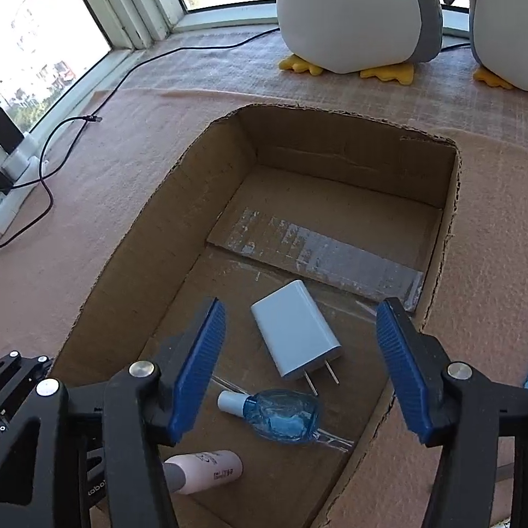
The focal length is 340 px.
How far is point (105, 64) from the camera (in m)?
0.506
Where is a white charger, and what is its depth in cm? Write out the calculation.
Location: (295, 335)
Edges: (268, 351), (325, 318)
Apparent size = √((325 − 268)² + (351 − 318)²) = 66 px
True size ≈ 3.5 cm
Distance = focal length × true size ÷ apparent size = 340 × 3.5 ÷ 66 = 18.0 cm
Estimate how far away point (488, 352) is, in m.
0.163
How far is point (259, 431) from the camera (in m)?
0.150
